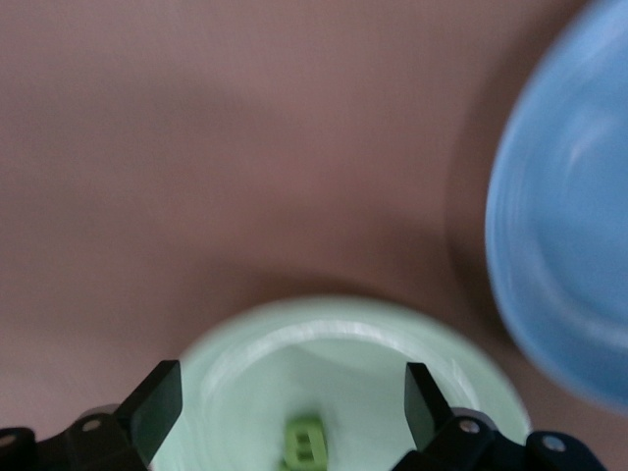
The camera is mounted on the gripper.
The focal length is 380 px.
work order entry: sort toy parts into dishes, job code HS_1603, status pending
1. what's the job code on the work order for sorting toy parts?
the job code is HS_1603.
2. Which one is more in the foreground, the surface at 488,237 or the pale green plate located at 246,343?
The surface at 488,237
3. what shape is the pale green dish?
it looks round, with part of it cut off by the bottom of the photo.
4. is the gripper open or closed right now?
it's open
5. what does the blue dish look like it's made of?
it looks like smooth, slightly shiny plastic.
